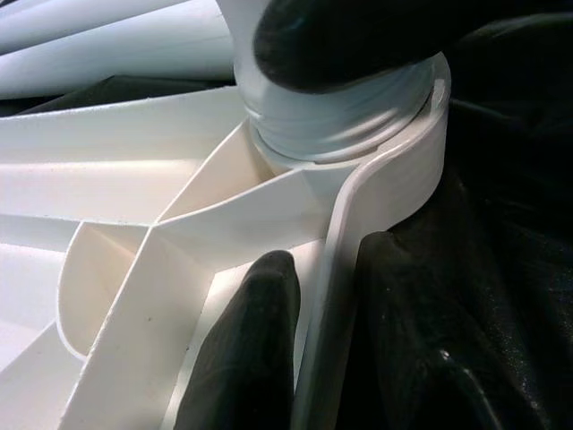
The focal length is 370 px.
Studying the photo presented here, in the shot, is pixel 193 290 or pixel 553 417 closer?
pixel 553 417

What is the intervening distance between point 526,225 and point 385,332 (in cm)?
5.9

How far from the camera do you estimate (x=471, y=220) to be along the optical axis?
106mm

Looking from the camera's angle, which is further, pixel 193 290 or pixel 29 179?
pixel 29 179

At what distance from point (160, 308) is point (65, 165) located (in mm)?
160

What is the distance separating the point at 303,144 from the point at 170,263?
0.064 meters

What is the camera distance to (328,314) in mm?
79

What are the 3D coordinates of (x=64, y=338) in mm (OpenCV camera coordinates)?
(-72, 40, 116)

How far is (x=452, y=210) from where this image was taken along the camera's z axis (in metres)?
0.110

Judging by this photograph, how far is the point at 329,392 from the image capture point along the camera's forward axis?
0.081 m

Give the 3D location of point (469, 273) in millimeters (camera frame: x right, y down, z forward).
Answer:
(49, 16, 98)

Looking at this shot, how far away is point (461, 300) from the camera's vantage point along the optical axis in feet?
0.305

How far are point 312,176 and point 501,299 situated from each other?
0.192ft

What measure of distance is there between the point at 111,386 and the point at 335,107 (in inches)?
3.84

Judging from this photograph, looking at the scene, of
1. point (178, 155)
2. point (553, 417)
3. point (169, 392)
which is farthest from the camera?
point (178, 155)

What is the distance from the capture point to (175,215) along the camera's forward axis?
128 millimetres

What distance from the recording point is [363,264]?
0.284 feet

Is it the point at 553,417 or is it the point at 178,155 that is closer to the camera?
the point at 553,417

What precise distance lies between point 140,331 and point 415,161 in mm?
97

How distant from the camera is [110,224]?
0.138m

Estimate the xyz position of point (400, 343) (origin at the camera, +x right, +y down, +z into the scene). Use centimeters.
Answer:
(1.9, 2.2, 6.3)

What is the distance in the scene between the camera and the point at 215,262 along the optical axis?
139 millimetres

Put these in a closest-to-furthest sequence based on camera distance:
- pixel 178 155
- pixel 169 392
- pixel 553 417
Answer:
pixel 553 417 → pixel 169 392 → pixel 178 155
